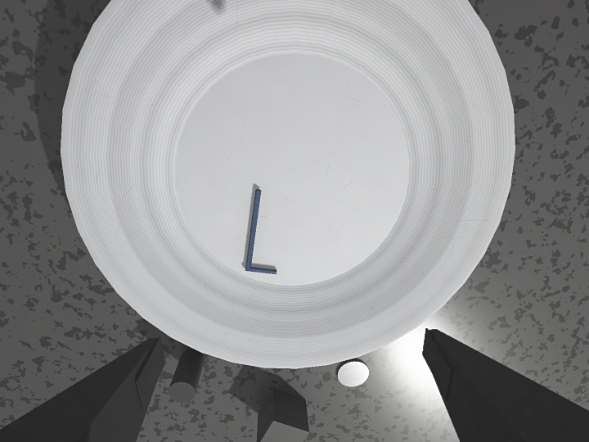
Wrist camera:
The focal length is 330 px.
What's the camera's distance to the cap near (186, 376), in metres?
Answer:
approximately 0.216 metres
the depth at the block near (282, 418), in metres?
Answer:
approximately 0.234 metres
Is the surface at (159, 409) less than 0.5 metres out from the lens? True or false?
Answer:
true
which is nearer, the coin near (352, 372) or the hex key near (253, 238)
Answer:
the hex key
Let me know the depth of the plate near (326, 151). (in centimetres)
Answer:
approximately 19.6 centimetres
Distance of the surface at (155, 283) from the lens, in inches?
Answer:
approximately 8.0 inches
